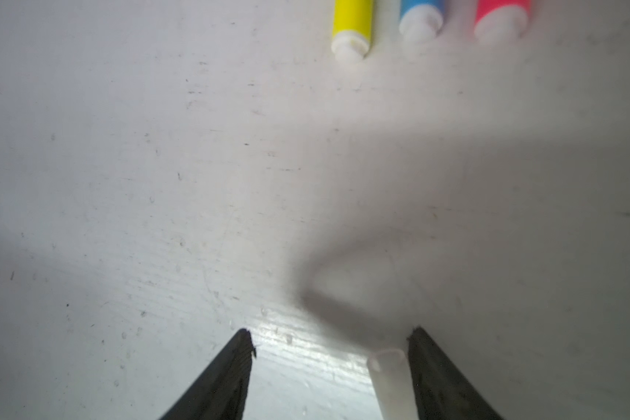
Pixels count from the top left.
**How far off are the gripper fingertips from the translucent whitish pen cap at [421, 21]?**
11.4 cm

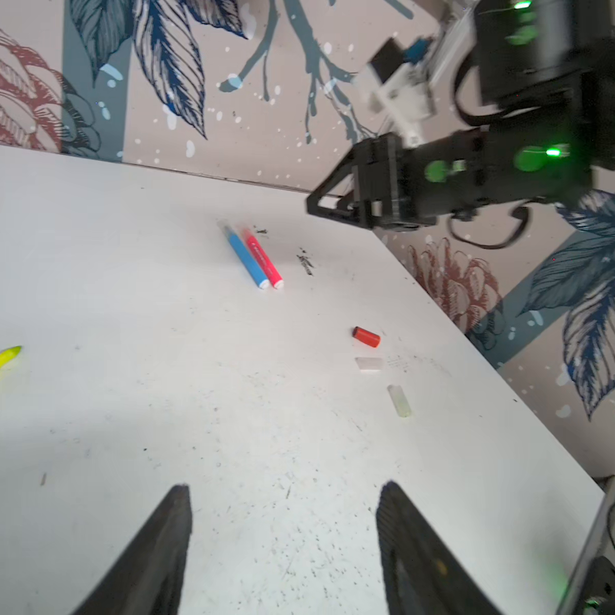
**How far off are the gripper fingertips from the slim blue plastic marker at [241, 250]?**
43.1 cm

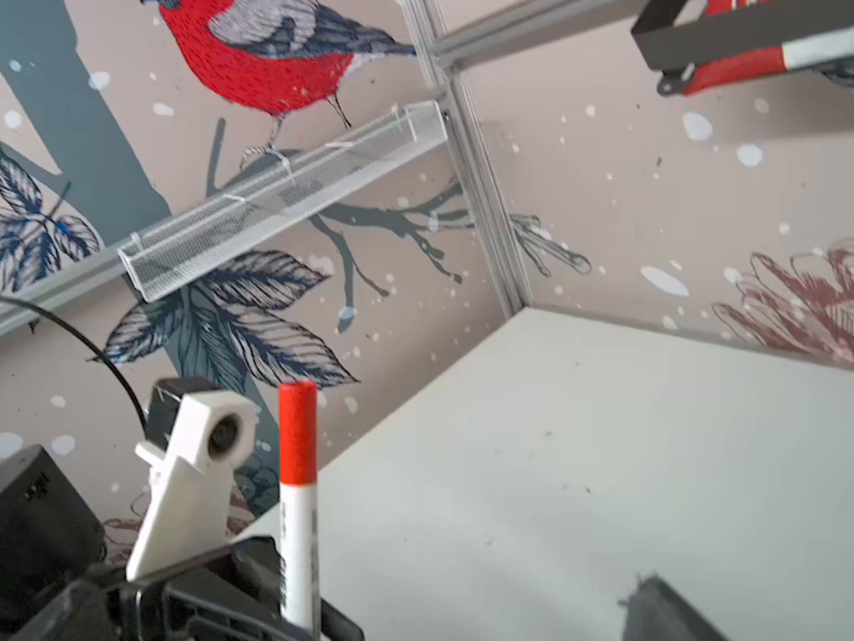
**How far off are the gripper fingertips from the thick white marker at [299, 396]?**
14.3 cm

